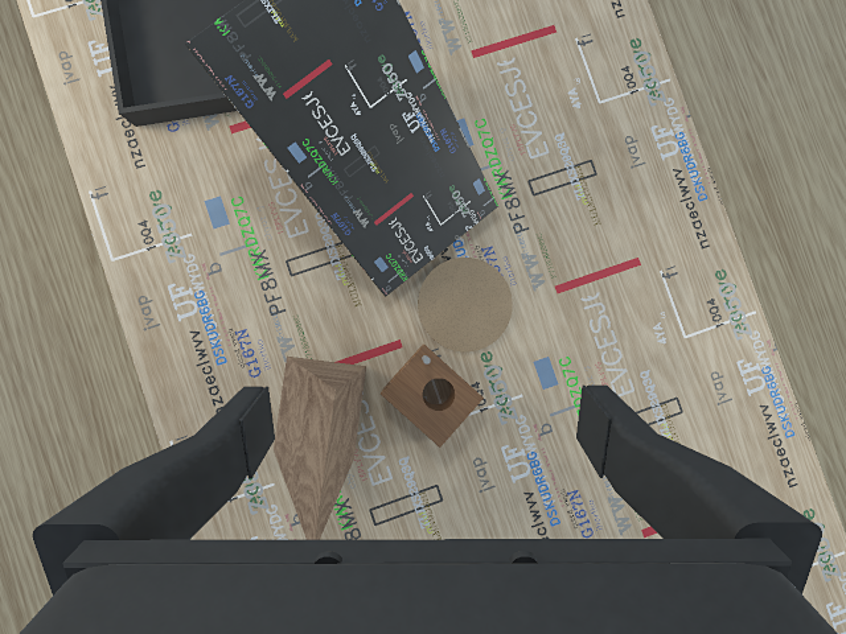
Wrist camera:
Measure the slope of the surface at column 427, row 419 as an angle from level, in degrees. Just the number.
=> 0
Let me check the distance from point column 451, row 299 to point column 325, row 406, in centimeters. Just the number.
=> 21.5
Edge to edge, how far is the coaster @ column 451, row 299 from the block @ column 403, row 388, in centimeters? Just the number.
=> 1.1
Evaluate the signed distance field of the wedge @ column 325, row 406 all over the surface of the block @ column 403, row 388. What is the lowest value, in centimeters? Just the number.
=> 2.0
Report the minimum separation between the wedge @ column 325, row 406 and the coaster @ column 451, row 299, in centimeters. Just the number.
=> 7.2
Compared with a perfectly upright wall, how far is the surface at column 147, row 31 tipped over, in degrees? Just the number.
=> 90
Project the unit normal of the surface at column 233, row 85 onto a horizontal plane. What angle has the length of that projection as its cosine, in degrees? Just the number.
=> 55
